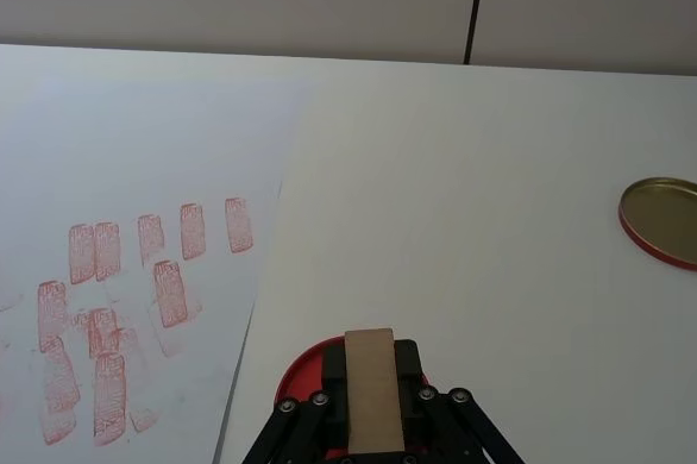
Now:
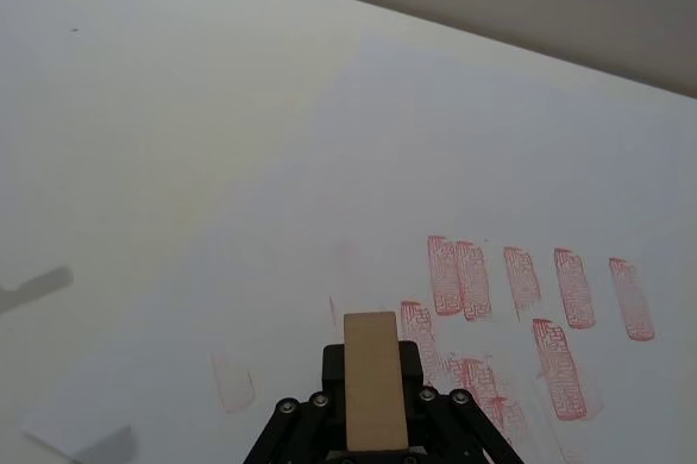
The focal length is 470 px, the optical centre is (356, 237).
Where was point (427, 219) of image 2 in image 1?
[72, 215]
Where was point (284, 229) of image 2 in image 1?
out of view
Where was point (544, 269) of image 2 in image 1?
[169, 224]
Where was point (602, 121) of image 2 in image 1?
[235, 97]
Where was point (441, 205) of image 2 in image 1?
[87, 200]
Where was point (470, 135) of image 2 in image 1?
[119, 137]
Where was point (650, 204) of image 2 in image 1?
[265, 150]
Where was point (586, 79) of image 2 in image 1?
[226, 67]
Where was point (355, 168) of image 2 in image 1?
[9, 192]
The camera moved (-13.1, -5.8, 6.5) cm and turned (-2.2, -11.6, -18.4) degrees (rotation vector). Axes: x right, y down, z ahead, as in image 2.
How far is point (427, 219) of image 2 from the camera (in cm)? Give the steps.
Match in image 1: (72, 215)
Lens distortion: small
With the camera's turn undone = (72, 215) rotated by (2.2, 11.6, 18.4) degrees = (208, 133)
Parallax in x = 208 - 427 = -219 px
Pixels from centre = 208 - 356 = -148 px
Depth = (focal length * move right - pixels from centre * move ahead) / parallax = (470 * (-13.1) - (-148) * 6.5) / (-219) = (-6157 - (-962)) / (-219) = -5195 / (-219) = 23.7 cm
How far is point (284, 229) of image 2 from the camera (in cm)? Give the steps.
Match in image 1: out of view, so can't triangulate
Depth by eye ≈ 22.6 cm
